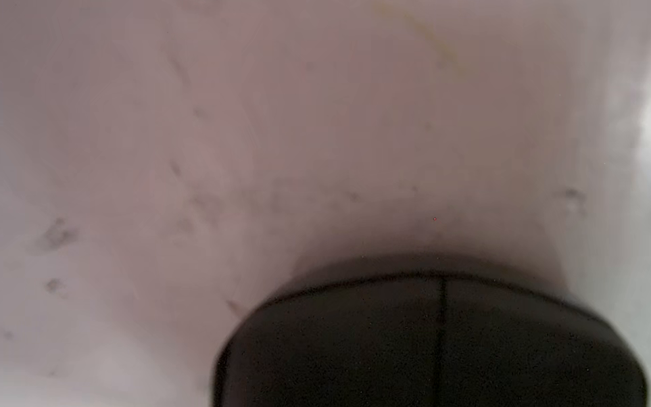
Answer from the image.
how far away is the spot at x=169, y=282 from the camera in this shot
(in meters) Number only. 0.075
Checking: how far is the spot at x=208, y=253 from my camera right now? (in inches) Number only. 2.7
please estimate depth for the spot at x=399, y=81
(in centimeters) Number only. 4.7
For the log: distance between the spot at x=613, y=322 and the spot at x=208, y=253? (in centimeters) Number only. 6.2
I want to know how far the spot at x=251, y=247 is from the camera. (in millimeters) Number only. 67
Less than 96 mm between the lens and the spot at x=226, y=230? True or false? True.
